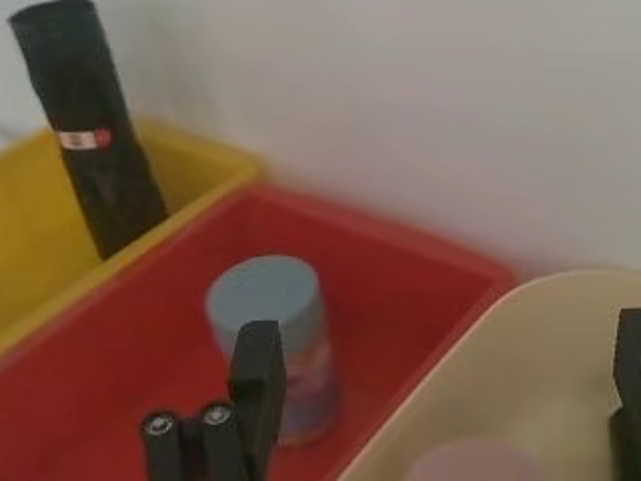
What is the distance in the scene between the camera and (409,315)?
403 millimetres

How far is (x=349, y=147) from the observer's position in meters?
0.422

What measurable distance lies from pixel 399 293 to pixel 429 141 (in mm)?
79

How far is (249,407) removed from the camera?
0.159 meters

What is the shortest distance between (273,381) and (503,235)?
239 mm

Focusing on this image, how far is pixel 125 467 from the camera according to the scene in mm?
387

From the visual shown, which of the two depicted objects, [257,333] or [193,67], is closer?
[257,333]

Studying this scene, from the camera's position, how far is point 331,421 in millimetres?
380

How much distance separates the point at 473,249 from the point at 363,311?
7.1 centimetres

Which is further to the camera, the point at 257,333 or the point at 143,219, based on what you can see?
the point at 143,219

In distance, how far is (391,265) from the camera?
0.393 m

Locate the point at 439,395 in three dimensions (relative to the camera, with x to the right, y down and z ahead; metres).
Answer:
(0.047, 0.060, 0.307)

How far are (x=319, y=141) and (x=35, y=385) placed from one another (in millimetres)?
185

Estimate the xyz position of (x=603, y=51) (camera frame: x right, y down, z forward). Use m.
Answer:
(0.110, -0.074, 0.292)

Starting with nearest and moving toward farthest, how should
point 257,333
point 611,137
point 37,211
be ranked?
1. point 257,333
2. point 611,137
3. point 37,211

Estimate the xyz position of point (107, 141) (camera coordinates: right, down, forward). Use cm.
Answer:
(-11.9, -5.7, 45.9)

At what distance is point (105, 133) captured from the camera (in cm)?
45.7

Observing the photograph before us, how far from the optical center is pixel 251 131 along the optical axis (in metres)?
0.472

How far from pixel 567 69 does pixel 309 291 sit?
14.3 cm

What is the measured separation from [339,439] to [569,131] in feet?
0.584

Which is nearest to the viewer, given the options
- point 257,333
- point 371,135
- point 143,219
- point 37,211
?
point 257,333

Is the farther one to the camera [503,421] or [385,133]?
[385,133]

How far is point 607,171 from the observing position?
0.320m
